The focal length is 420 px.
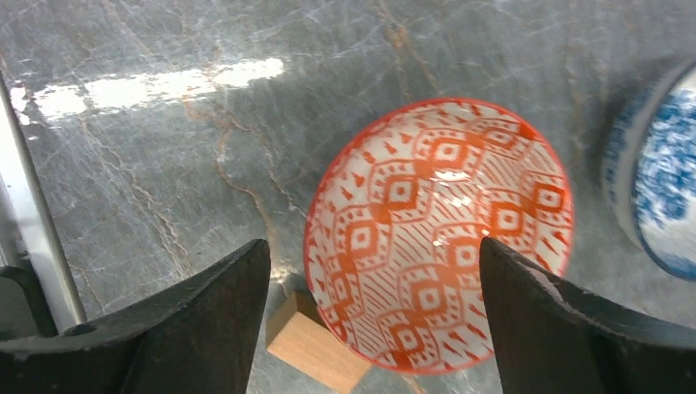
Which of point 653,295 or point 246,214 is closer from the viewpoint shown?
point 246,214

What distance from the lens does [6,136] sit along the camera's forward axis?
18.0 centimetres

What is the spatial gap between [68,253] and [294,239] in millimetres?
100

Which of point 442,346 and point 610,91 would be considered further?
point 610,91

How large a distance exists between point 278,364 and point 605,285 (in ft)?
0.687

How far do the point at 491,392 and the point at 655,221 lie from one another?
0.145 m

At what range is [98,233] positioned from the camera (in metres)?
0.195

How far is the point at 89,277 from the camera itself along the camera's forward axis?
0.651 ft

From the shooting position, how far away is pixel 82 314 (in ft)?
0.661

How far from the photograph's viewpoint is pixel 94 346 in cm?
6.4

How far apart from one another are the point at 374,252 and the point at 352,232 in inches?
0.63

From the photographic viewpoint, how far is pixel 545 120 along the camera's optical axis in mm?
226

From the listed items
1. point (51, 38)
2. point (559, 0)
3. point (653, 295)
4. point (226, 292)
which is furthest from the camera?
point (653, 295)

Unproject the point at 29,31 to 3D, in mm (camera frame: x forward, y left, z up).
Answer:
(174, 126, 66)

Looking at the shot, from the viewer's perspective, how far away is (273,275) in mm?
215

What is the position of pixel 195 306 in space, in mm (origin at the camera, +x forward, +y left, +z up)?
(91, 32, -23)

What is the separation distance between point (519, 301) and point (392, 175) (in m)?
0.110

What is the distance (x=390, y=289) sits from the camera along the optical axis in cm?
20.7

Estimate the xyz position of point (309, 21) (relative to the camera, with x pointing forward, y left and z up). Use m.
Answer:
(0.192, 0.017, 0.080)

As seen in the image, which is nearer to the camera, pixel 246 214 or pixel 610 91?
pixel 246 214

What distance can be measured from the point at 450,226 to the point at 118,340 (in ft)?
0.561

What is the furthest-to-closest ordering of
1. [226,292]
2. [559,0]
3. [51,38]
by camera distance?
1. [559,0]
2. [51,38]
3. [226,292]

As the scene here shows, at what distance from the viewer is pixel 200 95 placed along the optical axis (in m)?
0.191
